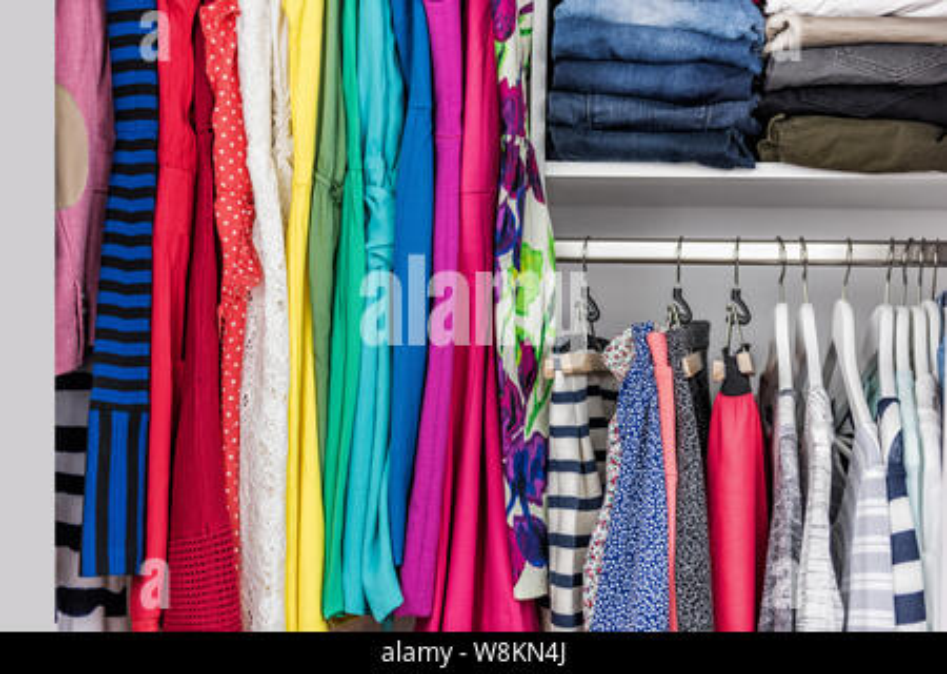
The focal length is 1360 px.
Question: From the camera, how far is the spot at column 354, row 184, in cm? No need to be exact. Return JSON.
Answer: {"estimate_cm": 210}

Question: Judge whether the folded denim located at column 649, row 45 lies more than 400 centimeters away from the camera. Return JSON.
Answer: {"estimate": false}

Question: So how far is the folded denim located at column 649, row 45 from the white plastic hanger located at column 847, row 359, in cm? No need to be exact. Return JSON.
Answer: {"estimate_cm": 58}

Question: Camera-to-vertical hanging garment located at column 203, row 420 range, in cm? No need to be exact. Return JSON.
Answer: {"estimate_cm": 200}

